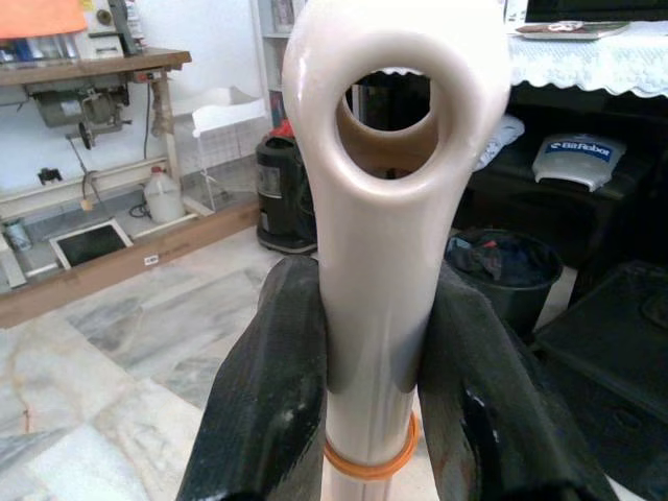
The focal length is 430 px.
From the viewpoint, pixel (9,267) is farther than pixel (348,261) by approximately 132.4 centimeters.
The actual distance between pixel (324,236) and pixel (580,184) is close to 102.6 centimeters.
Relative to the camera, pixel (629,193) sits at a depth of 92.8 centimeters.
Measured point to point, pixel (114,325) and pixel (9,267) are 47.6 centimeters apart.
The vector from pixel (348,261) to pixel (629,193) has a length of 107.3 centimeters.
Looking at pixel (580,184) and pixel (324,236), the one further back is pixel (580,184).
